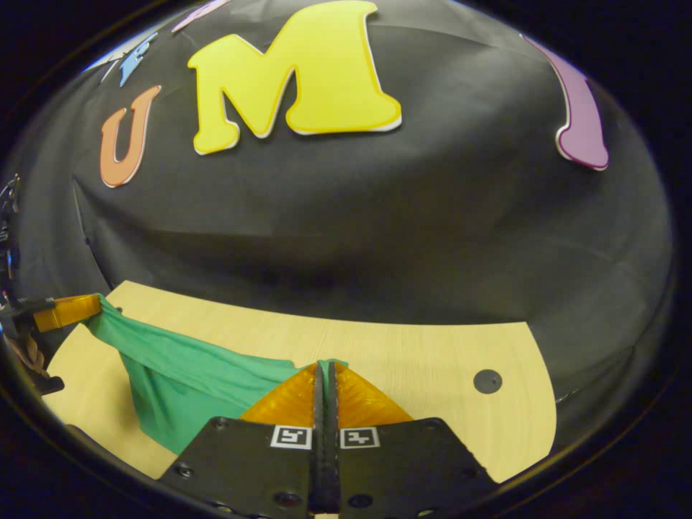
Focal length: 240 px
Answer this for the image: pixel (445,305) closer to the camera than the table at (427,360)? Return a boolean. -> False
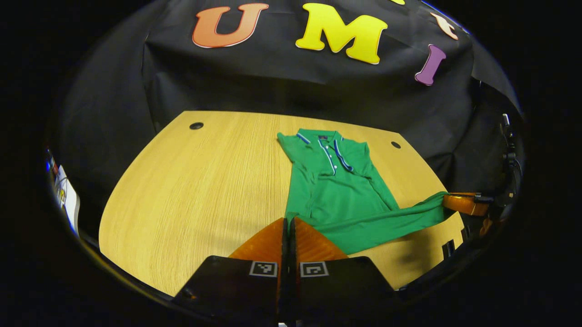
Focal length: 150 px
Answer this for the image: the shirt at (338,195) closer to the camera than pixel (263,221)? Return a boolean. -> False
